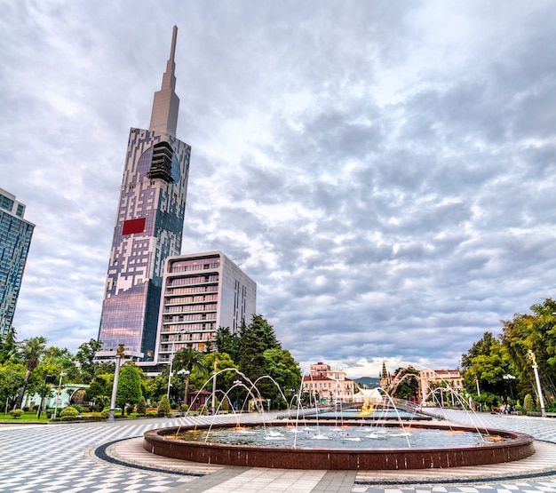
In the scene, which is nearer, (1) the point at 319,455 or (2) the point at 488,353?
(1) the point at 319,455

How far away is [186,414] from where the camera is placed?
34.0 metres

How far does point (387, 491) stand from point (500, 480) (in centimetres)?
298

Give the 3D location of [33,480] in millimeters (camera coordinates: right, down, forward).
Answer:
(-5552, 5300, 8570)

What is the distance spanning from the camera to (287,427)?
2455 centimetres

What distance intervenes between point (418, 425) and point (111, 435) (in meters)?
17.2

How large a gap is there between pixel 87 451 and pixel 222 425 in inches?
373

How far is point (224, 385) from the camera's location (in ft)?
165

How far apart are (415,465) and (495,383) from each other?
50.9 meters

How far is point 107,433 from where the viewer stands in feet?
65.7

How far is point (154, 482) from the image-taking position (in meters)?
8.34

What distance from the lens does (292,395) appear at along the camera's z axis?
220ft

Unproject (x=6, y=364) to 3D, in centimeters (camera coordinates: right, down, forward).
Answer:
(-3145, 1369, 4378)

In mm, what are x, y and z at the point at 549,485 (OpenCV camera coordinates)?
(5792, 5100, 8062)

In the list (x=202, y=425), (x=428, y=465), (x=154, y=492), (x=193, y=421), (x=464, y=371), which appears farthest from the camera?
(x=464, y=371)

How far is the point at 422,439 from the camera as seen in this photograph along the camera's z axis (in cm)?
1720

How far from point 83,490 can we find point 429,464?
791cm

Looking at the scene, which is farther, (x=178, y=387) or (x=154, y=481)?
(x=178, y=387)

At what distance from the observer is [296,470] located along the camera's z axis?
9500 mm

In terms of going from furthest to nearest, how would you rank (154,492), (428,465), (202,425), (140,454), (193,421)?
1. (193,421)
2. (202,425)
3. (140,454)
4. (428,465)
5. (154,492)

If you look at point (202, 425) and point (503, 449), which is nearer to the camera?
point (503, 449)

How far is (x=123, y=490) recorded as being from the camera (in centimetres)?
761

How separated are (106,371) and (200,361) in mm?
18376
